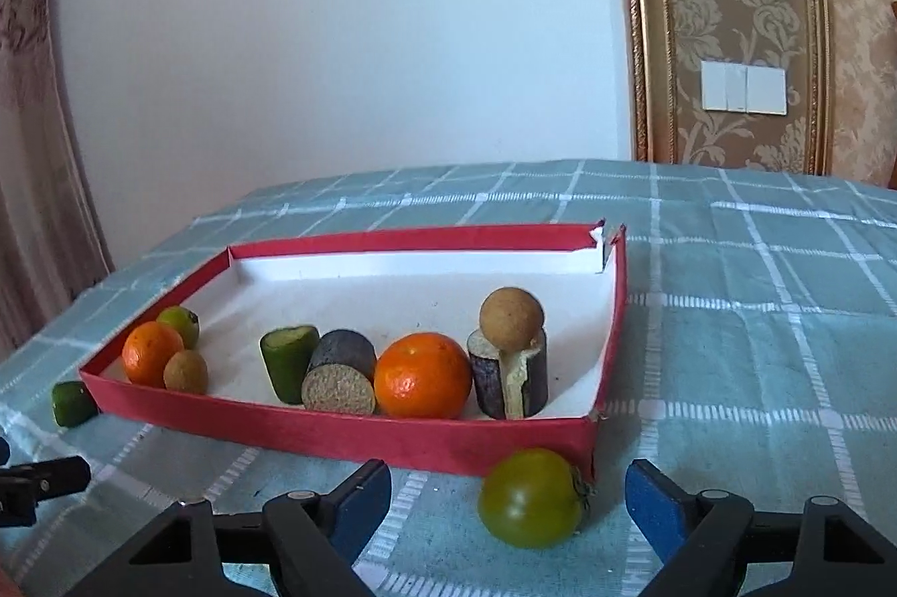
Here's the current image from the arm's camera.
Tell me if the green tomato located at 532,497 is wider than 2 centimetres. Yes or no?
Yes.
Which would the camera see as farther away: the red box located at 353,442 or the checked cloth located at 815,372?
checked cloth
